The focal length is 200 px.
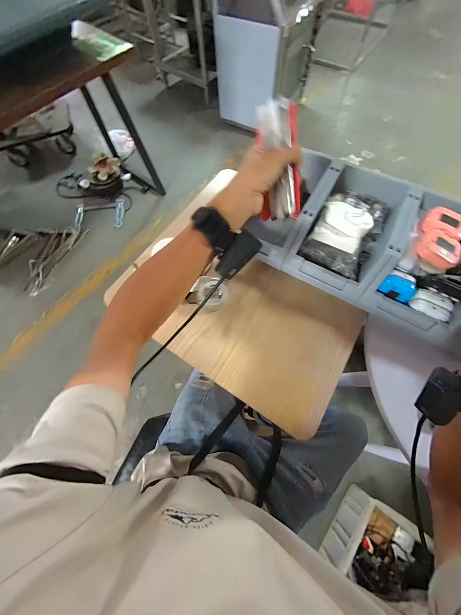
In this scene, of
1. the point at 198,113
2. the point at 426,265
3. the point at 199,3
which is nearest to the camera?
the point at 426,265

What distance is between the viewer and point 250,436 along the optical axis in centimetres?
53.2

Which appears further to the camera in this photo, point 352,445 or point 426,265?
point 352,445

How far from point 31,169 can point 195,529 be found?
8.871 feet

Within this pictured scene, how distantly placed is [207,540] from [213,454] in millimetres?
341

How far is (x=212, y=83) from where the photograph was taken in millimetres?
1785

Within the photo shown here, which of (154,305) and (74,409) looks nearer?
(74,409)

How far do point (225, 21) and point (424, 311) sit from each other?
215.2 cm

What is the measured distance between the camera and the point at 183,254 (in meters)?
0.262

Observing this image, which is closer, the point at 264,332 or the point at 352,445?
the point at 264,332

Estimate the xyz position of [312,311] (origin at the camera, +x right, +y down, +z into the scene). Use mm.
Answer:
(168, 9, 419)

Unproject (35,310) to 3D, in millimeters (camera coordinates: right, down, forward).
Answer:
(-1188, 17, 1244)

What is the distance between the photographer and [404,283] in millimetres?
357

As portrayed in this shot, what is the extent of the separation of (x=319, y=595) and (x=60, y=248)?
5.990ft

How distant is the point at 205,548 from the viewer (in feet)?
0.631

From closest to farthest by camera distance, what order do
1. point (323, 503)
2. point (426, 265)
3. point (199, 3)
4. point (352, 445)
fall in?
1. point (426, 265)
2. point (323, 503)
3. point (352, 445)
4. point (199, 3)

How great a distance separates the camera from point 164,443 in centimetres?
53.2

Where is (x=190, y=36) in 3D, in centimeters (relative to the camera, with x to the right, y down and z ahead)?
(-32.4, -220.4, 166.6)

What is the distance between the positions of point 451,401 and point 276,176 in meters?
0.345

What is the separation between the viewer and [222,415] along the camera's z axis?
54.6 cm

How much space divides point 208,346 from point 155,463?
30.7cm

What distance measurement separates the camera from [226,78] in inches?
61.13

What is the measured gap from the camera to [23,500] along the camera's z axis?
127 mm
